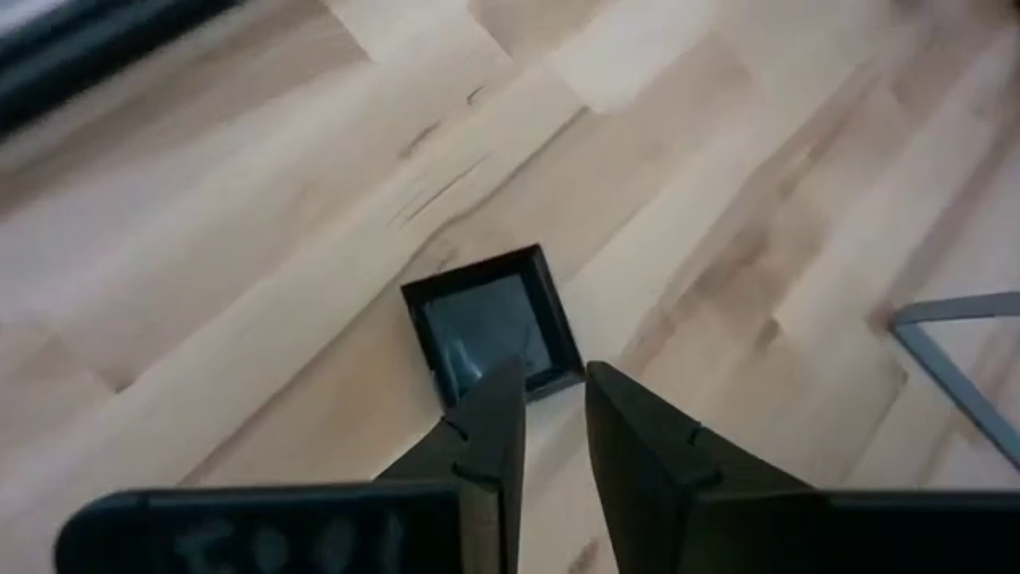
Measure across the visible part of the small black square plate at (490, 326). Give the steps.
Actual size ≈ 6.2 cm
Opposite edges: (424, 358), (563, 310)
Apparent size = √((563 − 424)² + (358 − 310)²) = 147 px
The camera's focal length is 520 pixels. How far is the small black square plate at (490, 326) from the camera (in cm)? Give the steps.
Depth = focal length × actual size ÷ apparent size = 520 × 6.2 ÷ 147 = 21.9 cm
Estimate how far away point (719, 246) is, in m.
0.265
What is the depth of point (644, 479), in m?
0.072
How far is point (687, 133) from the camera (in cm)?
26.9
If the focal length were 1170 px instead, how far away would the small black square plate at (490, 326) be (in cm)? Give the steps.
Depth = focal length × actual size ÷ apparent size = 1170 × 6.2 ÷ 147 = 49.3 cm
